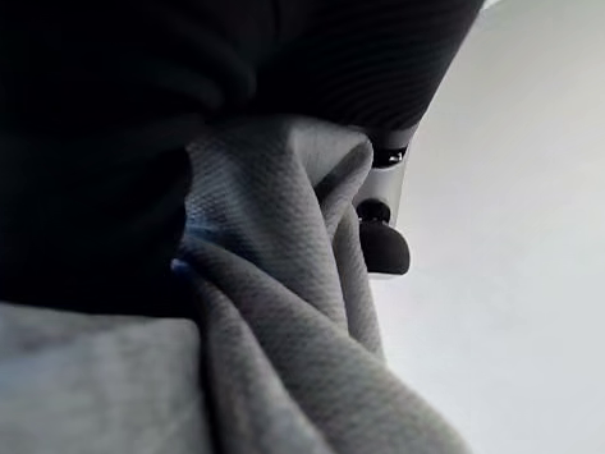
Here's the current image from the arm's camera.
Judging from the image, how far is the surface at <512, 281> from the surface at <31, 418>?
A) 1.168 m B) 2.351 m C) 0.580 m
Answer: C
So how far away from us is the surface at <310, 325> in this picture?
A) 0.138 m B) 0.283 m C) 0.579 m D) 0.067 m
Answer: D
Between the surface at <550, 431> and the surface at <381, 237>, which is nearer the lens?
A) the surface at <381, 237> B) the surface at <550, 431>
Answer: A
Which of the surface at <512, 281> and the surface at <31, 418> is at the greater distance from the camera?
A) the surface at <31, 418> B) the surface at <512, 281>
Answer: B
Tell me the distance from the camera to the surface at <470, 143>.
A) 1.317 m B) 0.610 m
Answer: B
